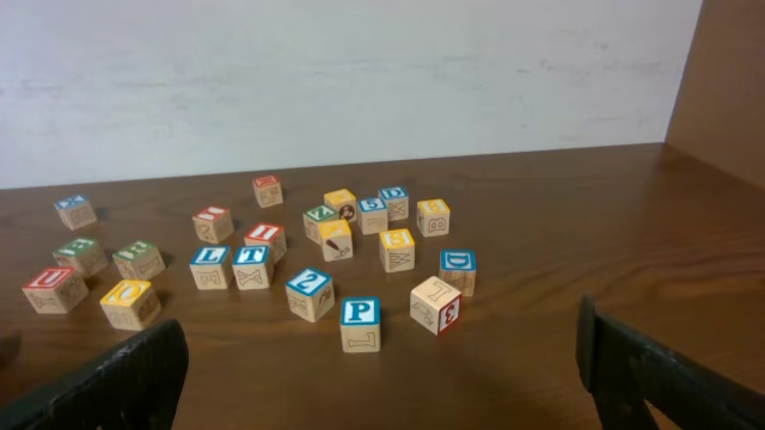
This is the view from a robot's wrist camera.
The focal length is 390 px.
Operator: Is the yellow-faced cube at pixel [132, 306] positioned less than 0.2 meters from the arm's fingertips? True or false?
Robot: false
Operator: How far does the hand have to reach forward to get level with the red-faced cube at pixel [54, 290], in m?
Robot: 0.205 meters
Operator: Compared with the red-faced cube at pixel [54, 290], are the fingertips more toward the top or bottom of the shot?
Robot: bottom
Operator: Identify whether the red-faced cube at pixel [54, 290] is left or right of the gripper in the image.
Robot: left
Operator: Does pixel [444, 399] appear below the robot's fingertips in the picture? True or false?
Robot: true
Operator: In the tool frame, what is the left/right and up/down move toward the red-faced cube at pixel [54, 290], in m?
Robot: left by 0.286 meters, down by 0.131 meters
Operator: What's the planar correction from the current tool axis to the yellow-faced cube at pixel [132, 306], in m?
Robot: left by 0.202 meters, down by 0.128 meters
